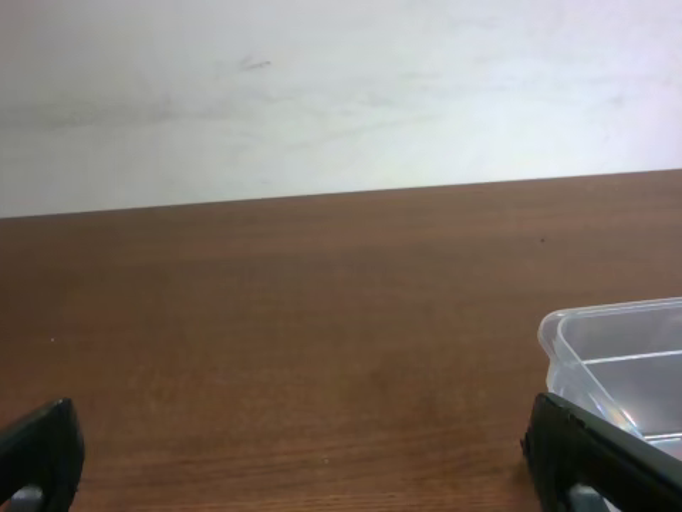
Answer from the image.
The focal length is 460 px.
Prompt: How far apart, point to point, are pixel [424, 34] and the white wall at [279, 100]?
Response: 187 mm

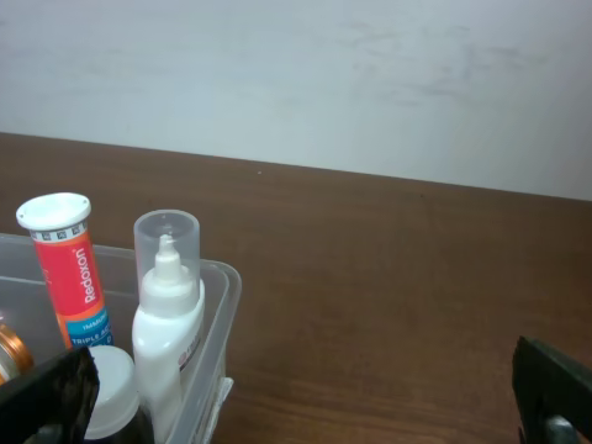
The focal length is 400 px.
Prompt: How far apart, point to point, are the pale wall at [292, 74] and pixel [265, 397]?
Response: 443 mm

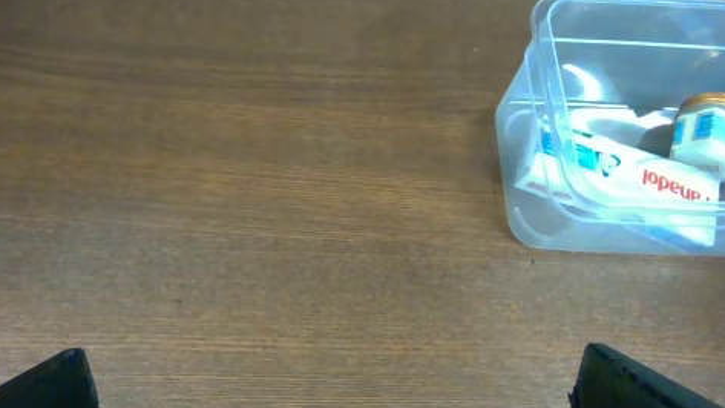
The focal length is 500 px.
Prompt: How far apart, point to point, are pixel [129, 16] and pixel [466, 341]?
Response: 331 mm

